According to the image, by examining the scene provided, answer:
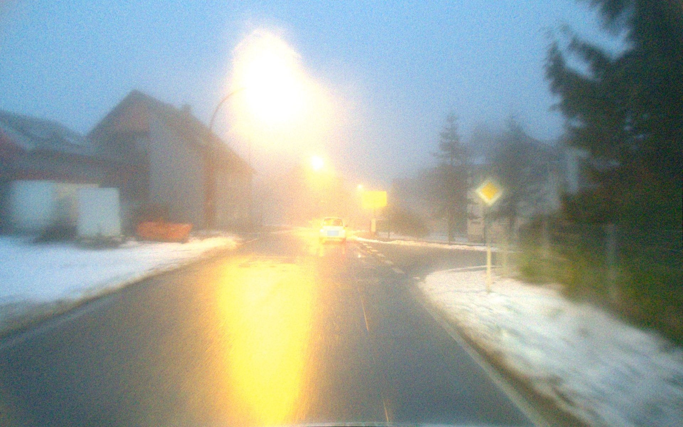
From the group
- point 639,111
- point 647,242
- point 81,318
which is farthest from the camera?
point 639,111

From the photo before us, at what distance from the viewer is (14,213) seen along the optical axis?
30.3 meters

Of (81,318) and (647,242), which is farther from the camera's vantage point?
(81,318)

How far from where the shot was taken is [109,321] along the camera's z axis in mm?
7990

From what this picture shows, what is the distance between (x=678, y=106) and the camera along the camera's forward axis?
1336 cm

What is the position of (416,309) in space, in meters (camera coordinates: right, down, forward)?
(1.14, 1.57, 9.47)

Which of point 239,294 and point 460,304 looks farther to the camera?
point 239,294

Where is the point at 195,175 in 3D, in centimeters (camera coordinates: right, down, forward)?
(-1241, -269, 4714)

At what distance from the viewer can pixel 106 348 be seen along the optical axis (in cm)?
647

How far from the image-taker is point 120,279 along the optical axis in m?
12.9

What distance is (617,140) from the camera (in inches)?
595

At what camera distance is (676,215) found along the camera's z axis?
6672mm

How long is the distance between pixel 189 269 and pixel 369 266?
174 ft

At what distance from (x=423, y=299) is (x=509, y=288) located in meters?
1.63

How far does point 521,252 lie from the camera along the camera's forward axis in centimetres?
1192

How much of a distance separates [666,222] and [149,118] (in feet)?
152

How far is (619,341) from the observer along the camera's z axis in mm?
6642

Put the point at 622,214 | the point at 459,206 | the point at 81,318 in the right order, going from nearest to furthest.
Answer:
the point at 622,214 < the point at 81,318 < the point at 459,206

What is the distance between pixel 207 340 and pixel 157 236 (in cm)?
2053

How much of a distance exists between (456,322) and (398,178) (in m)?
59.7

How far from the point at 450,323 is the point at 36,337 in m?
5.51

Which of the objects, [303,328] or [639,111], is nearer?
[303,328]

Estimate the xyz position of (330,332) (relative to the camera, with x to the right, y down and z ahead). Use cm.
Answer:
(-22, 151, 742)
